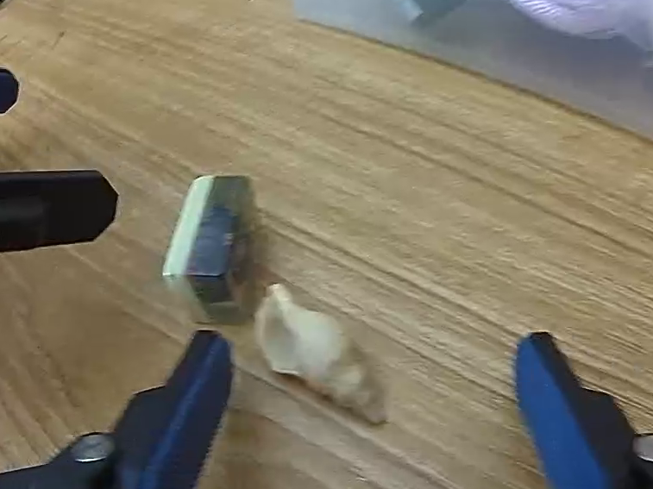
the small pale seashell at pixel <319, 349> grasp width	1.7cm
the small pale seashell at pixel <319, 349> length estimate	3.9cm
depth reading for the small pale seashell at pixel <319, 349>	12.0cm
